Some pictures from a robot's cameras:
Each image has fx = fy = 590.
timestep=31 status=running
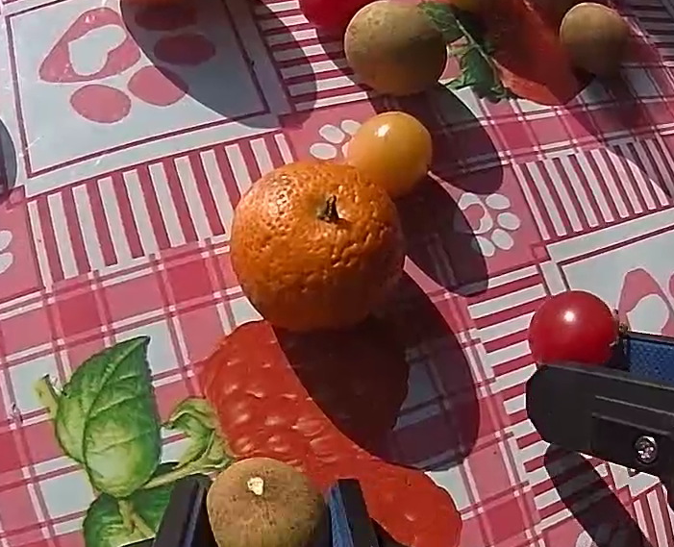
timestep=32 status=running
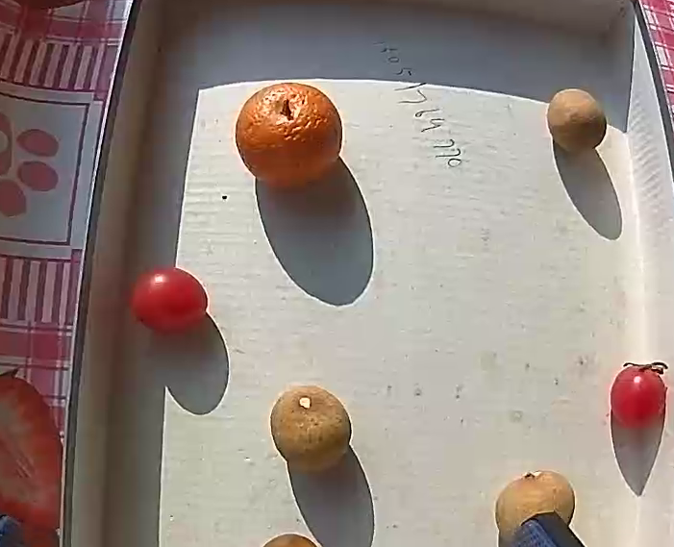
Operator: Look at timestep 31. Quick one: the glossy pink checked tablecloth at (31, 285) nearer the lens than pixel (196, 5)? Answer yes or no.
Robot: yes
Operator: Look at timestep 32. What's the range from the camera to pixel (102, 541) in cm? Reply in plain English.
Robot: Depth: 18.0 cm.
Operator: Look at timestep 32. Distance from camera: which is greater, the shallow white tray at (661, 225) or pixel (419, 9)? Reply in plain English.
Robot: My answer is pixel (419, 9).
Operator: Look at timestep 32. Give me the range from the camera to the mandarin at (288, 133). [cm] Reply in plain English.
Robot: The camera is 18.9 cm from the mandarin at (288, 133).
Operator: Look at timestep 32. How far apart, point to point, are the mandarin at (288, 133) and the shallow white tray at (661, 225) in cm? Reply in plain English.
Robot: Estimated: 14.6 cm.
